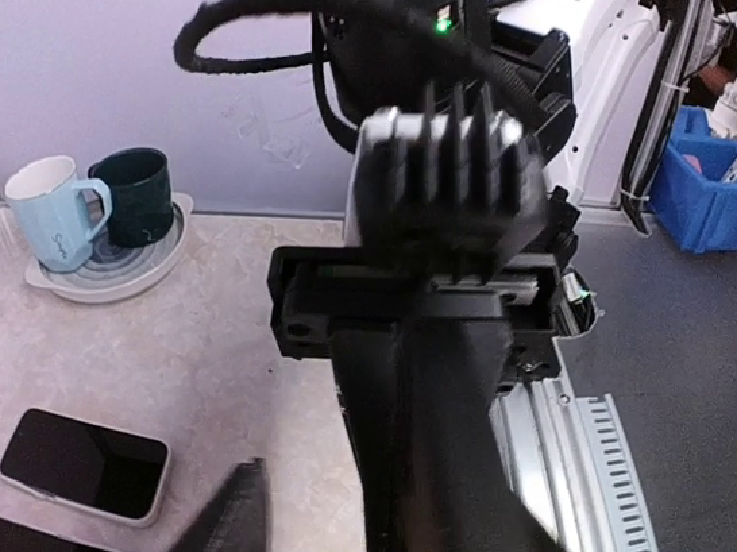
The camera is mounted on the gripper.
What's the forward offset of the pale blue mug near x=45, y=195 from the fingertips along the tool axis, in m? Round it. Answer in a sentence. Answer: To be level with the pale blue mug near x=45, y=195, the gripper must still advance 0.31 meters.
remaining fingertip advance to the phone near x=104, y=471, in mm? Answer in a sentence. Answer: The approach-axis offset between the TCP and the phone near x=104, y=471 is 134 millimeters.
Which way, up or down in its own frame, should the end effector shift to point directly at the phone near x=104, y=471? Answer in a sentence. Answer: In the gripper's own frame, the vertical direction toward the phone near x=104, y=471 is down.
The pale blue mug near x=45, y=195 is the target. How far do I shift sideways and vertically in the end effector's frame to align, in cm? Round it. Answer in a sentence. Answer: Aligning the claw with the pale blue mug near x=45, y=195 in the tool frame takes 30 centimeters to the left and 4 centimeters down.
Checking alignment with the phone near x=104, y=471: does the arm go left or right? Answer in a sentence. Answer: The side of the gripper that the phone near x=104, y=471 is on is the left.
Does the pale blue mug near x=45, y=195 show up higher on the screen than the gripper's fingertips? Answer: Yes.
